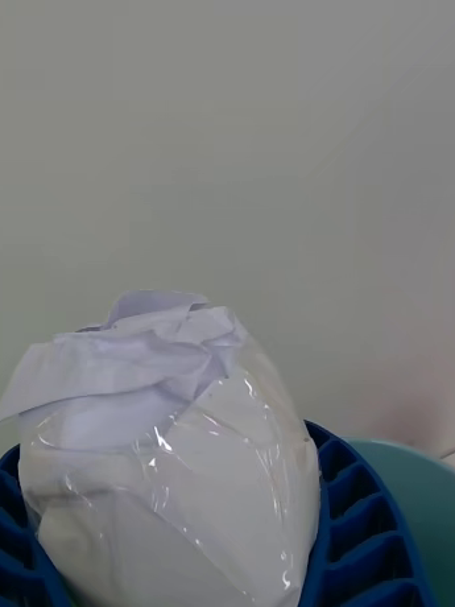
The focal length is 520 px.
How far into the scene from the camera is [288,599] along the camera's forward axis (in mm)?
86

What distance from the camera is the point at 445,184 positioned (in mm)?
415

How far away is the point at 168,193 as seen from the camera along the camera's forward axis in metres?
0.290

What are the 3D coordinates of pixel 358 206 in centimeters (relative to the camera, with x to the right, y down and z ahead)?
(9.3, -7.0, 37.5)

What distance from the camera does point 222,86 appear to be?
0.910 feet

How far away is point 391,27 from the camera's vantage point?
0.317 metres

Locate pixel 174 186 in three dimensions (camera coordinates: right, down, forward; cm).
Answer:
(-3.0, -6.7, 29.0)

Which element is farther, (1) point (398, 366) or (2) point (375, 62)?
(1) point (398, 366)

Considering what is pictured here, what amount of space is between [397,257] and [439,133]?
0.324 feet

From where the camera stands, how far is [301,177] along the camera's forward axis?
33.6 centimetres

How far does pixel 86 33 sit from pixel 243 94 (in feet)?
0.310

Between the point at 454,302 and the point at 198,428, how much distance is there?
0.463m

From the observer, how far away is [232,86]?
0.281 m

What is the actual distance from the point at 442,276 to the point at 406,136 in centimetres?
15.1

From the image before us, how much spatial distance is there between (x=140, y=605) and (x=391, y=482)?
319 mm

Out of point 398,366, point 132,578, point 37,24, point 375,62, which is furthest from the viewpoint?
point 398,366

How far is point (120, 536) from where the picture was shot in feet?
0.273

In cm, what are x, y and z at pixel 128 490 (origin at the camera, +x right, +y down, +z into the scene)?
(-1.6, 3.0, 8.3)

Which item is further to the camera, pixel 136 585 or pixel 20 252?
pixel 20 252

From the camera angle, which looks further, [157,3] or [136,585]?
[157,3]

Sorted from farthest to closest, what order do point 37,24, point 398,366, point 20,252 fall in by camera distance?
point 398,366
point 20,252
point 37,24

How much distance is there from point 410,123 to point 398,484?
0.819ft

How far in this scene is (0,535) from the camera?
0.094 meters
